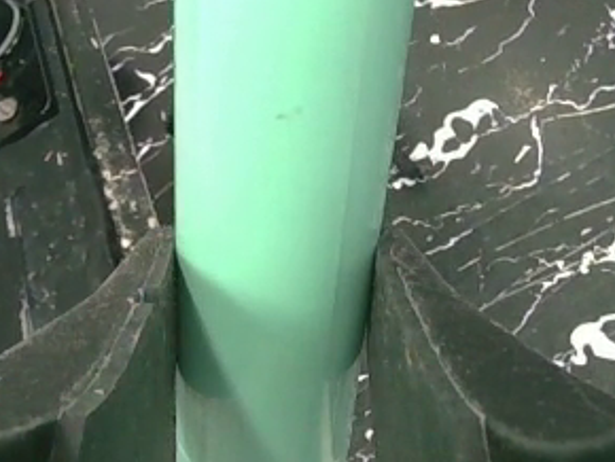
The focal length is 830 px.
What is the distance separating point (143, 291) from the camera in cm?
10.9

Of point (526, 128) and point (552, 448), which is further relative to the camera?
point (526, 128)

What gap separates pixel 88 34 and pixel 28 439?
581mm

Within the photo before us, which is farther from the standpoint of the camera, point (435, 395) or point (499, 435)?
point (435, 395)

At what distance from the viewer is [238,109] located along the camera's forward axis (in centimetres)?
10.6

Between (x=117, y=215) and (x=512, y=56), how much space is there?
0.844ft

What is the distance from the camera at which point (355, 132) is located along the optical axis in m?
0.109

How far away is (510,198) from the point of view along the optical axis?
412 mm

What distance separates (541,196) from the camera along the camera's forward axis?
405 millimetres

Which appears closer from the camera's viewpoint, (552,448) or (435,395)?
(552,448)

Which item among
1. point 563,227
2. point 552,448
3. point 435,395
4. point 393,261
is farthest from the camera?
point 563,227

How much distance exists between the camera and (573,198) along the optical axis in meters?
0.398

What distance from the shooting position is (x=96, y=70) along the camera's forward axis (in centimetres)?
57.9

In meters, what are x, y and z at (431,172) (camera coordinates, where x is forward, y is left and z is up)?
(0.435, -0.064, 0.031)

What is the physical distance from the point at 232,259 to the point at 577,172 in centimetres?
31.7

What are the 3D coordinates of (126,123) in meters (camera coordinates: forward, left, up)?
(0.545, 0.120, 0.071)

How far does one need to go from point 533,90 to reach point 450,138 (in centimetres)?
4.9

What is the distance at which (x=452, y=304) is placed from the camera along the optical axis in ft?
0.348

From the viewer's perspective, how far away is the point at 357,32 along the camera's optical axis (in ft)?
0.332

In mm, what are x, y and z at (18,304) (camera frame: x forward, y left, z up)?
(523, 181, -45)

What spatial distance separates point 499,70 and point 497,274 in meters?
0.113

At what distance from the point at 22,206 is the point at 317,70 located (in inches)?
19.54

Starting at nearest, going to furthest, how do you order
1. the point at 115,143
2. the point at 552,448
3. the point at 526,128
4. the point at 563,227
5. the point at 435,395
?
1. the point at 552,448
2. the point at 435,395
3. the point at 563,227
4. the point at 526,128
5. the point at 115,143
